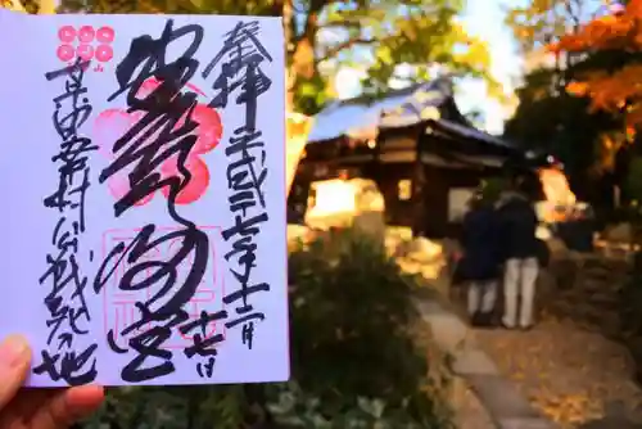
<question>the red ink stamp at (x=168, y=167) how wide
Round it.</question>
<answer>It measures about 5 cm.</answer>
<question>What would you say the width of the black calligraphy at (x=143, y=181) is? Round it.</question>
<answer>That'd be about 4 cm.</answer>
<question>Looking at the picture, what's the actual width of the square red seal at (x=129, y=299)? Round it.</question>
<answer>roughly 5 cm</answer>
